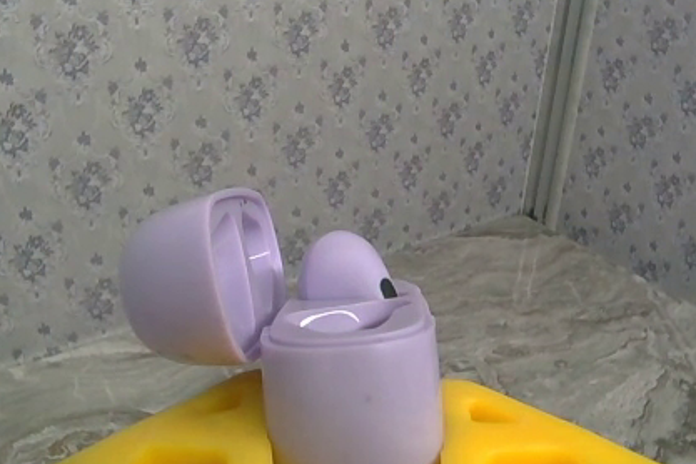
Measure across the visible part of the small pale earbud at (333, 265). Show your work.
Actual span: about 1.2 cm
Edges: (302, 265), (383, 265)
Apparent span = 383 - 302 = 81 px
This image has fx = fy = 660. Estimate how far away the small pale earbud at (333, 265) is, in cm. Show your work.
Depth = focal length * actual span / apparent span = 660 * 1.2 / 81 = 9.8 cm
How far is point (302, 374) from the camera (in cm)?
6.7
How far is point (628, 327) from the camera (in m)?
0.738
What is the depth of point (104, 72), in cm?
60.5
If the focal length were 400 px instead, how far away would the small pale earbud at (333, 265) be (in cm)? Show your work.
Depth = focal length * actual span / apparent span = 400 * 1.2 / 81 = 5.9 cm
